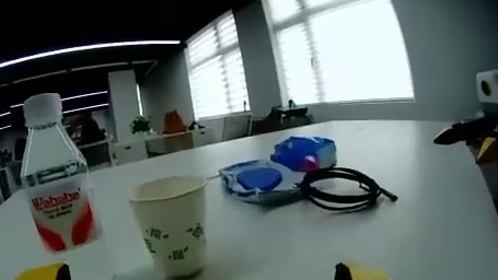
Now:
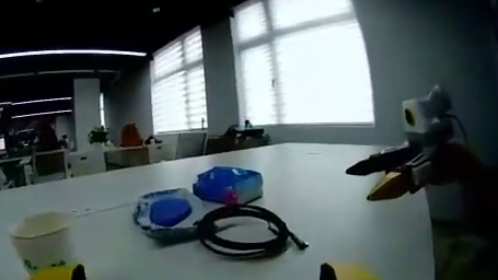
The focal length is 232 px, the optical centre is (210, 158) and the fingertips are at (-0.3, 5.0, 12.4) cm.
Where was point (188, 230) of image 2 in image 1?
[290, 192]
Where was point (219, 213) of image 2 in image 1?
[312, 176]
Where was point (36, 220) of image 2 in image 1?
[156, 184]
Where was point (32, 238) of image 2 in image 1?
[167, 200]
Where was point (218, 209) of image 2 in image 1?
[310, 172]
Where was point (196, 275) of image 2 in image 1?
[312, 231]
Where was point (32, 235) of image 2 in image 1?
[165, 197]
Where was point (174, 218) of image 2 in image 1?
[270, 183]
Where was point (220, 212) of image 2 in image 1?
[313, 175]
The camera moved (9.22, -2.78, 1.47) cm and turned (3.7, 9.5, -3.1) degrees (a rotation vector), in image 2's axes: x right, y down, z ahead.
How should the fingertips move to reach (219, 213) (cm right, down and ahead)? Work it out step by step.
In image 1: (312, 176)
Lens distortion: too large to triangulate
Depth ~ 36.4 cm
Right of the camera ~ 1.4 cm
Down from the camera ~ 8.9 cm
Offset = (right, down, depth) - fingertips = (1.4, 8.9, 36.4) - (-0.3, 5.0, 12.4) = (1.7, 3.9, 24.0) cm
Would the fingertips close on that exact spot? no
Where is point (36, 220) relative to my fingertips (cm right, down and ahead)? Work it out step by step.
In image 1: (156, 184)
Lens distortion: too large to triangulate
Depth ~ 18.7 cm
Right of the camera ~ -18.4 cm
Down from the camera ~ 6.6 cm
Offset = (right, down, depth) - fingertips = (-18.4, 6.6, 18.7) - (-0.3, 5.0, 12.4) = (-18.1, 1.6, 6.3) cm
Would the fingertips close on that exact spot? no
